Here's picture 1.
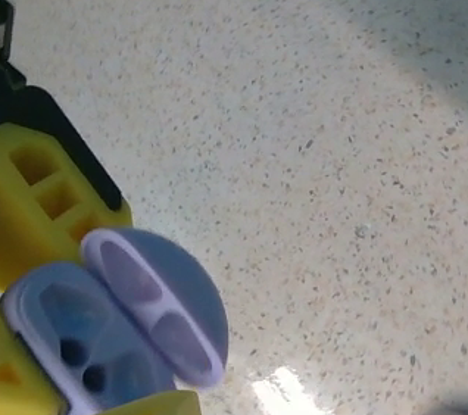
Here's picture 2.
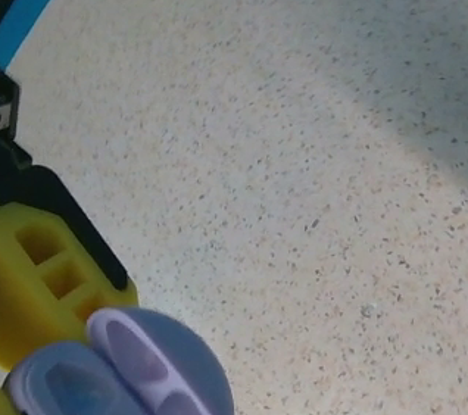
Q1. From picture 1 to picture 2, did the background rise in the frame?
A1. no

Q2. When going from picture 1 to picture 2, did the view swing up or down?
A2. up

